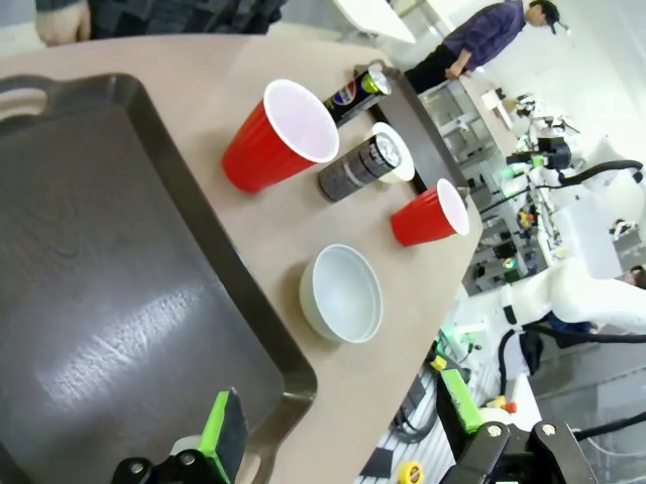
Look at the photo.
Between the point at [426, 43] and the point at [261, 156], which is nearer the lens?
[A] the point at [426, 43]
[B] the point at [261, 156]
B
Depth of the point at [186, 386] minus depth of the point at [65, 362]?
[A] 4 cm
[B] 6 cm
B
Depth of the point at [238, 166] from the viewer?
[A] 55 cm
[B] 37 cm
B
How far is the point at [186, 386] from the point at [65, 362]?
[A] 29 cm
[B] 49 cm
[C] 17 cm
[D] 10 cm
D
what is distance of the point at [98, 232] to the camera
[A] 54 cm
[B] 26 cm
[C] 13 cm
B
depth from camera for the point at [102, 437]
[A] 11 cm
[B] 40 cm
[C] 21 cm
[D] 6 cm
C
